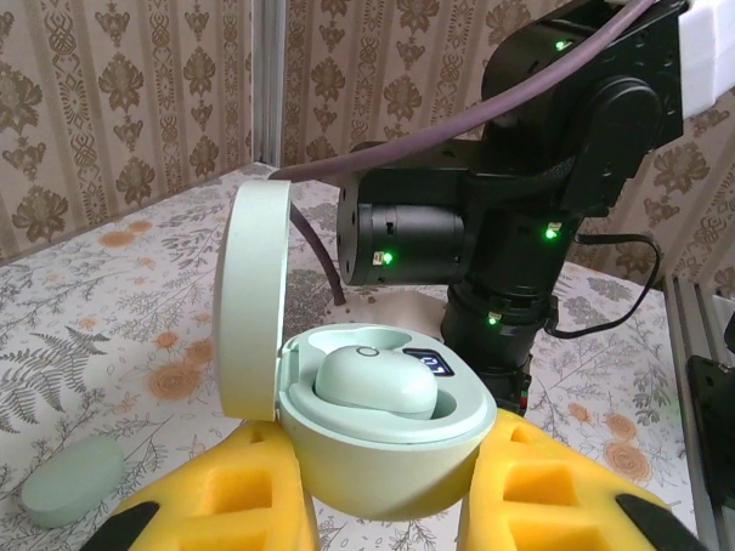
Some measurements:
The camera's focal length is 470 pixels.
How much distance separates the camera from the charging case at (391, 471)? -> The estimated depth of the charging case at (391, 471) from the camera is 7.7 cm.
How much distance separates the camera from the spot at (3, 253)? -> The estimated depth of the spot at (3, 253) from the camera is 55.5 cm.
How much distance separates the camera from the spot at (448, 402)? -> The estimated depth of the spot at (448, 402) from the camera is 9.0 cm.
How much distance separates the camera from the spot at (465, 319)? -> The estimated depth of the spot at (465, 319) from the camera is 27.2 cm.
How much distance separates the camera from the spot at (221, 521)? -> The estimated depth of the spot at (221, 521) from the camera is 6.4 cm.
